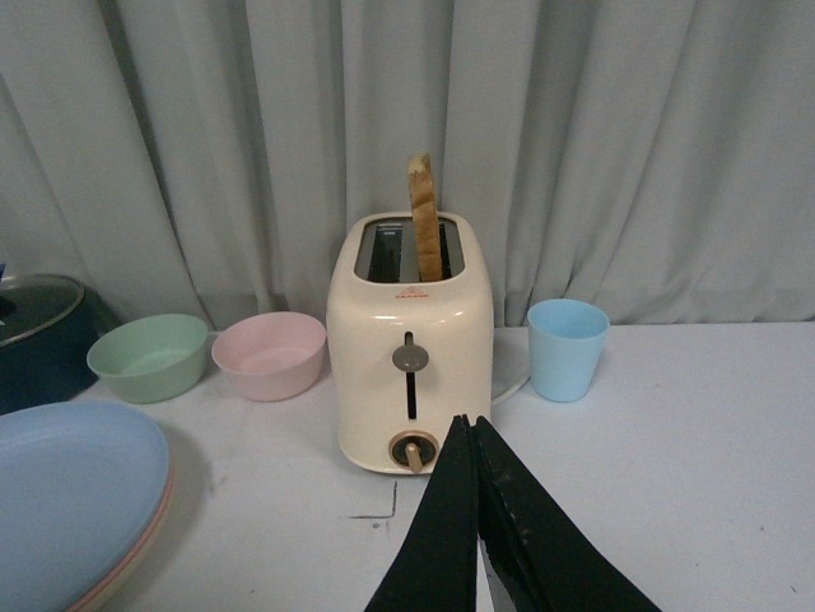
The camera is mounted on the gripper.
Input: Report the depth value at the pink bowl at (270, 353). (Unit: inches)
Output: 23.1 in
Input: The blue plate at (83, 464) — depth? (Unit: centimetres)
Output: 44.1 cm
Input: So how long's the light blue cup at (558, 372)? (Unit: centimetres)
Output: 10.3 cm
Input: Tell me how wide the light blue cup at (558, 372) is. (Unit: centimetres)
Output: 6.5 cm
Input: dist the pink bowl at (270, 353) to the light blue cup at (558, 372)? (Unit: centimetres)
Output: 32.0 cm
